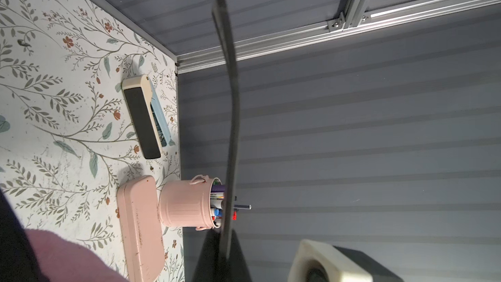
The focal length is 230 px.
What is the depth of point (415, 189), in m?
0.47
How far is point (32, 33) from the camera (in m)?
0.28
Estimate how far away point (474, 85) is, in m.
0.47
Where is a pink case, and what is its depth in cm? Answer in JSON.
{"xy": [136, 192], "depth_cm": 37.8}
